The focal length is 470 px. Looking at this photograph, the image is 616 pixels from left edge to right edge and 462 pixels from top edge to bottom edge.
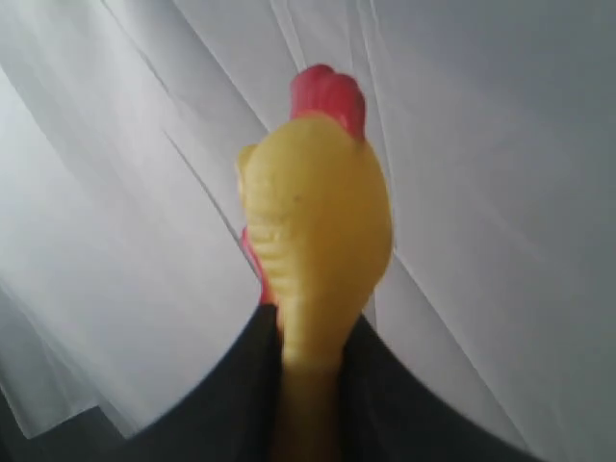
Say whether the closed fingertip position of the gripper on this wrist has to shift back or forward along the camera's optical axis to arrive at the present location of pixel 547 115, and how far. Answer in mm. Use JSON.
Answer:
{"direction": "forward", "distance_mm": 169}

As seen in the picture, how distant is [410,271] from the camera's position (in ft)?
1.21

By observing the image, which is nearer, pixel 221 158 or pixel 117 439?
pixel 221 158

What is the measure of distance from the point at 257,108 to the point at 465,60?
17.1 cm

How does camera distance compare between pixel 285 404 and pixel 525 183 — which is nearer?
pixel 285 404

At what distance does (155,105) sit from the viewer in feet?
1.51

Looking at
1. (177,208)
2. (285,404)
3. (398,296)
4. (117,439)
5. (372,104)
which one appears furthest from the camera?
(117,439)

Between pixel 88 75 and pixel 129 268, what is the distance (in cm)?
21.5

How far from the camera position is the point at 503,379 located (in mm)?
357

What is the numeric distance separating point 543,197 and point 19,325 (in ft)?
2.96

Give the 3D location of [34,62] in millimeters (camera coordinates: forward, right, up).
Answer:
(545, -309, 169)

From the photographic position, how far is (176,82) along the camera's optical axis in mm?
438

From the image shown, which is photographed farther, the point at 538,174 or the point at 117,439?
the point at 117,439

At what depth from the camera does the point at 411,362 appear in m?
0.39

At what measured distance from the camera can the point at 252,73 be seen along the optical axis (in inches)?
15.42

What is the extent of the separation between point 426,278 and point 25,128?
515mm

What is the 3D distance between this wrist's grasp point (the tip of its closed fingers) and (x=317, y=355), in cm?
3.0

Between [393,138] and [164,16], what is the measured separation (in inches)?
9.37

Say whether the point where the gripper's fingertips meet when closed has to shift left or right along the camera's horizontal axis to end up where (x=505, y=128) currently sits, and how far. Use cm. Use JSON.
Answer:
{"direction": "right", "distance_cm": 12.7}

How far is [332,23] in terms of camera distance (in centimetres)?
34.4

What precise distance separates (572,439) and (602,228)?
162 mm

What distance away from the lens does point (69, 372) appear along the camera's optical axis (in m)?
0.87

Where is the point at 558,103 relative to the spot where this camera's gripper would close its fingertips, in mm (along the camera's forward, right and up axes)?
(163, 150, 95)

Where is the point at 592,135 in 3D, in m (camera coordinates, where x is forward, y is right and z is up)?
(0.279, 0.167, 0.044)

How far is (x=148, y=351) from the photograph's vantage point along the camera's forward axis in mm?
581

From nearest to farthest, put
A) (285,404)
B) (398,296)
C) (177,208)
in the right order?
(285,404)
(398,296)
(177,208)

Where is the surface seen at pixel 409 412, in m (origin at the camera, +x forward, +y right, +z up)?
(0.070, 0.015, -0.030)
